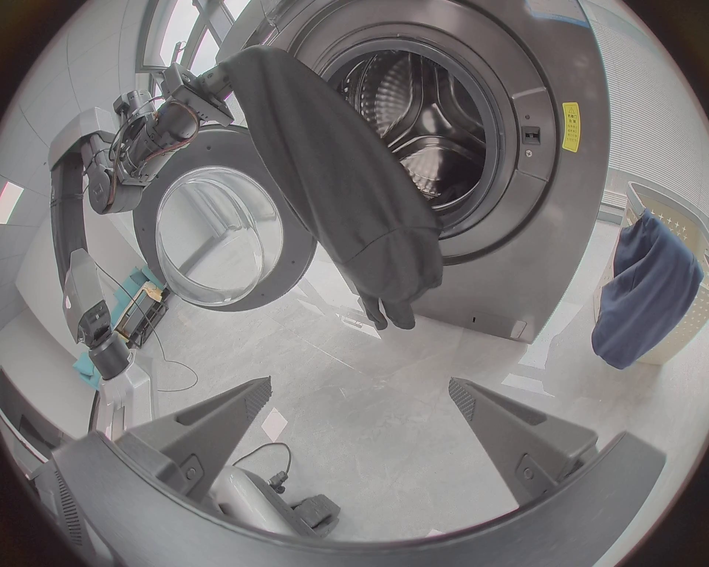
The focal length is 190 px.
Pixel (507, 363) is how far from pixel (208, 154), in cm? 80.0
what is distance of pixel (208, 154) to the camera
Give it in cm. 26.5
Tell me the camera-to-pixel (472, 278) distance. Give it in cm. 33.5
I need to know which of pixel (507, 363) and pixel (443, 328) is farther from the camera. pixel (443, 328)
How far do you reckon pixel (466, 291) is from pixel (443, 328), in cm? 18.0
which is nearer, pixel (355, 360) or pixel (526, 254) pixel (526, 254)
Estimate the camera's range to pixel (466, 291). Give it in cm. 37.2
